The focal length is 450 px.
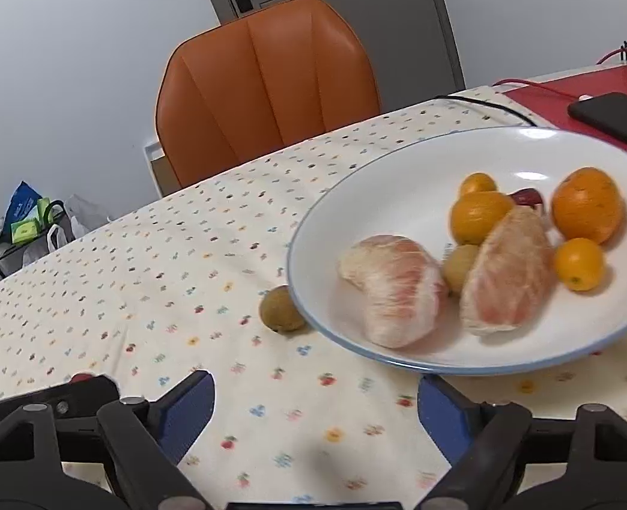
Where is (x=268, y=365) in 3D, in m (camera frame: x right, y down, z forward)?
(-0.024, 0.059, 0.235)

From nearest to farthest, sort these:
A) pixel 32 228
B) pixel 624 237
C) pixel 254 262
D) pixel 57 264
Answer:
pixel 624 237 → pixel 254 262 → pixel 57 264 → pixel 32 228

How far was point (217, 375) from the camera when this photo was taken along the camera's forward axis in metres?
0.241

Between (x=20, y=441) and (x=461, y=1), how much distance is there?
1817mm

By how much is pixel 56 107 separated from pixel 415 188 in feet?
6.367

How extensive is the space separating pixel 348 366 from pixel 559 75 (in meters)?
0.462

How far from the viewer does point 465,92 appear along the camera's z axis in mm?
476

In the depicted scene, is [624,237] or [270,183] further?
[270,183]

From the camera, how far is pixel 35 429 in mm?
71

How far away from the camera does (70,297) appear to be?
15.54 inches

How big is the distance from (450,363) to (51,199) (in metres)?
2.181

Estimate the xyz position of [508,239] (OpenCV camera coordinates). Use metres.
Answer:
(0.089, -0.008, 0.193)

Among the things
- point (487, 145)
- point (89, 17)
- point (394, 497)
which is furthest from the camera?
point (89, 17)

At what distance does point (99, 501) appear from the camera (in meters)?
0.052

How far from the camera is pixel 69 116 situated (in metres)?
1.711

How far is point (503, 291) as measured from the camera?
0.591 ft

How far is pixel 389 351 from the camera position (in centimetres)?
18.6

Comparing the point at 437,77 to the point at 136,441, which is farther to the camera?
the point at 437,77

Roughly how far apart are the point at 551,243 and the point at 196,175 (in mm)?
840

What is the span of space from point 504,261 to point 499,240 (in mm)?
11

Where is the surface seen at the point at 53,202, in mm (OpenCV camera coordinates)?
(-1240, -263, 1878)

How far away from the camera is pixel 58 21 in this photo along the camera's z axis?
1487mm

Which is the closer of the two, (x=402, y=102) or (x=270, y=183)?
(x=270, y=183)
